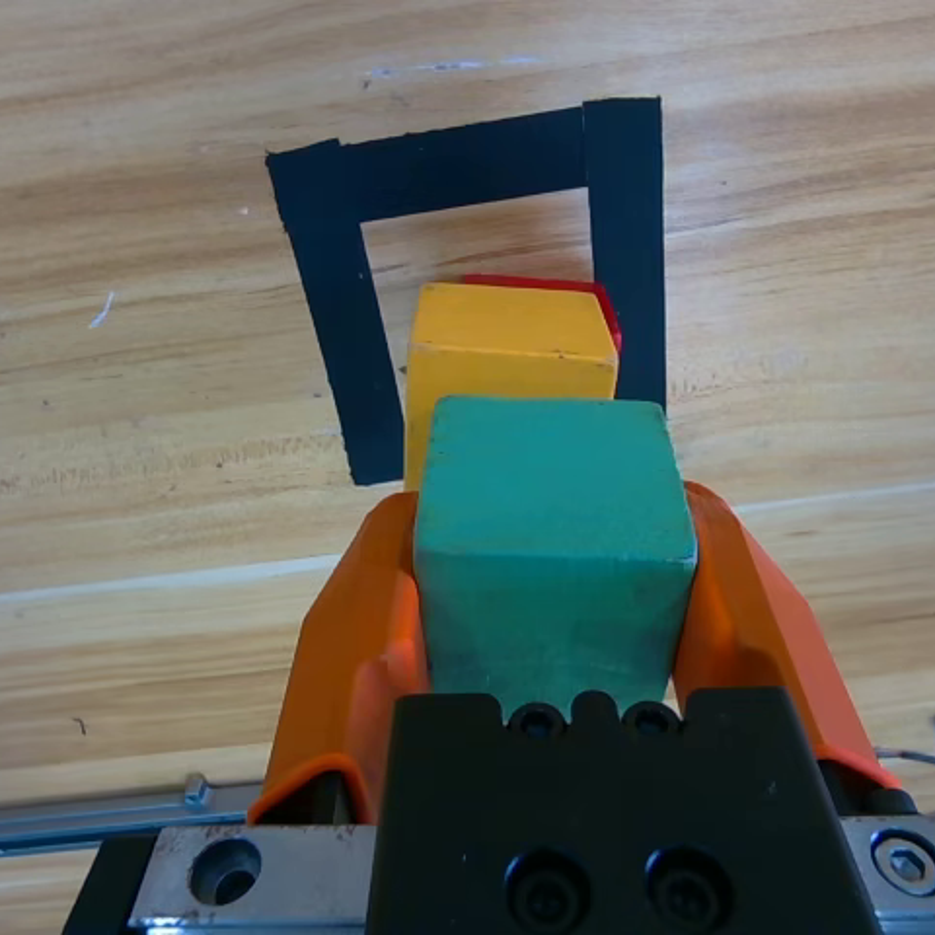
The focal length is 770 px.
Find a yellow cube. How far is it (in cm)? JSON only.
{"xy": [513, 371], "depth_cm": 14.6}
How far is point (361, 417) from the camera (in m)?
0.239
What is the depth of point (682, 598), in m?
0.114
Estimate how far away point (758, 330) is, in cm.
22.6
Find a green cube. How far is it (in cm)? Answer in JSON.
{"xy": [550, 554], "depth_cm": 10.9}
